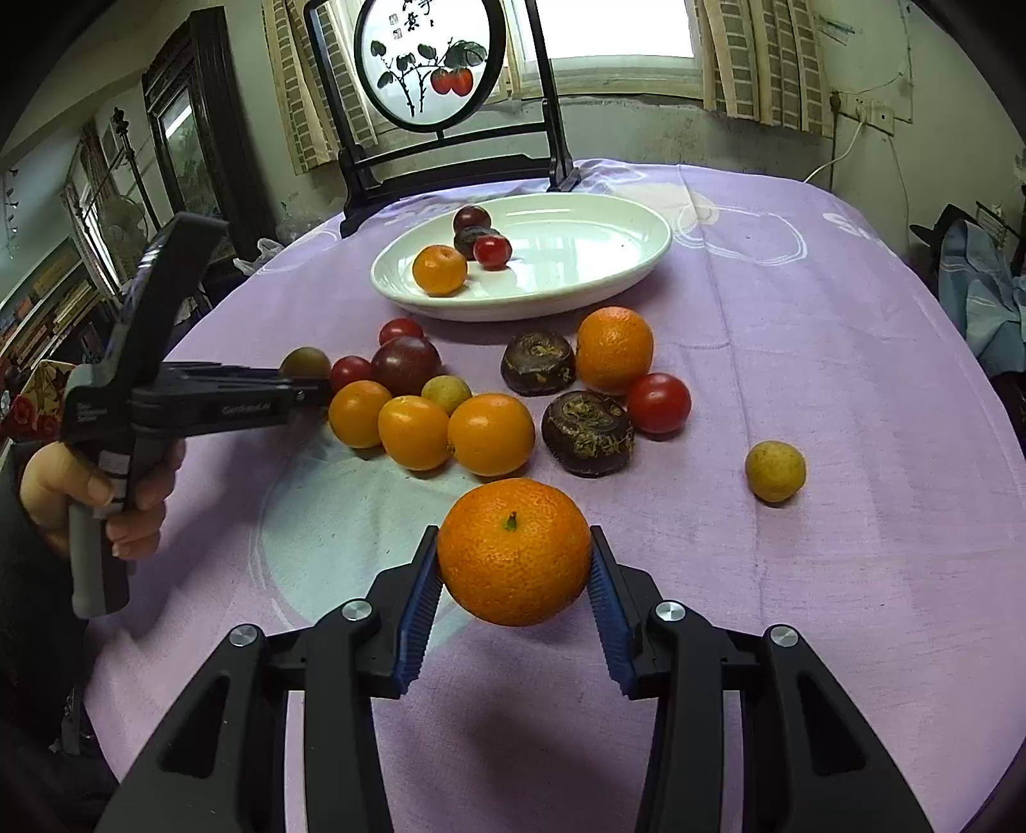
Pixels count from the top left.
If this image were a map with north pointing up, which of the dark fruit at (536,359) or the orange fruit at (514,542) would lie further north?
Answer: the dark fruit
Cutting a taut straight cable from the camera to each object, which object, the orange fruit at (514,542) or the dark fruit at (536,359), gets the longer cable?
Answer: the dark fruit
With y measured upward from the image's bottom edge, which of the orange fruit at (514,542) or the dark fruit at (536,359) comes first when sorting by y ascending?
Answer: the orange fruit
